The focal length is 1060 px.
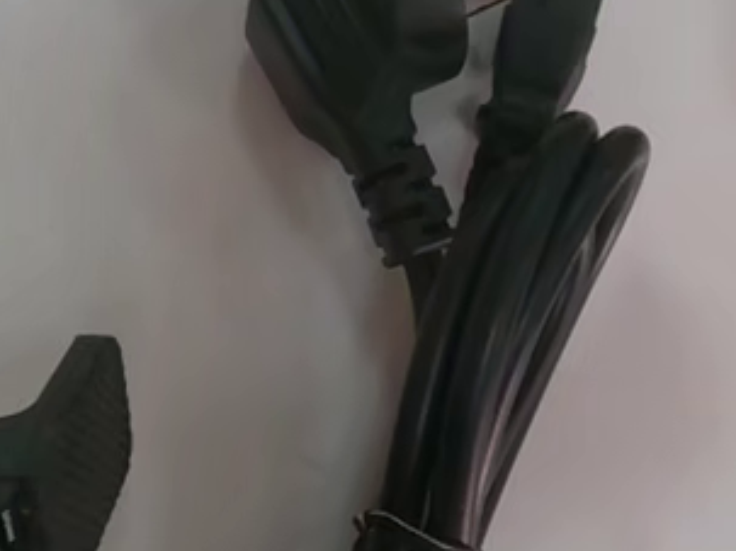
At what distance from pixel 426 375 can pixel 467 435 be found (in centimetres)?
1.1

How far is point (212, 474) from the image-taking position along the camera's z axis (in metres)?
0.168

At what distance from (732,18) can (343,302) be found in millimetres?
102

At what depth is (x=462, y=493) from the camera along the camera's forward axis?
0.145m

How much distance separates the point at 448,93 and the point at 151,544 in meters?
0.091

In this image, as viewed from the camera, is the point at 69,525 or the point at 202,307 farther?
the point at 202,307

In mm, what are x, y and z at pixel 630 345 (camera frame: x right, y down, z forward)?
(49, 13, 196)

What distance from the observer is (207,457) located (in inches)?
6.62

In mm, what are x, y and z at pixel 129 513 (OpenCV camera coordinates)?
(-37, 37, 163)

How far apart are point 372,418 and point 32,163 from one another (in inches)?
2.69

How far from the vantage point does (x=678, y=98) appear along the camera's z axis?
20.7cm

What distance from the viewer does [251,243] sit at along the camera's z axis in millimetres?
176

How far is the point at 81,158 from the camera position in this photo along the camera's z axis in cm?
16.8

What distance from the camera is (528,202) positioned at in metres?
0.156

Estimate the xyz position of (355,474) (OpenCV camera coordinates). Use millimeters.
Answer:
(-2, 33, 176)

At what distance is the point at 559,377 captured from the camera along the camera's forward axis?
0.624 feet

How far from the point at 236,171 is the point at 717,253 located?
95mm

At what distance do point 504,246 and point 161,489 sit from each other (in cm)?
6.5

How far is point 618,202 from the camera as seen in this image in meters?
0.164

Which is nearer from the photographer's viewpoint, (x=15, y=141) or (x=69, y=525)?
(x=69, y=525)
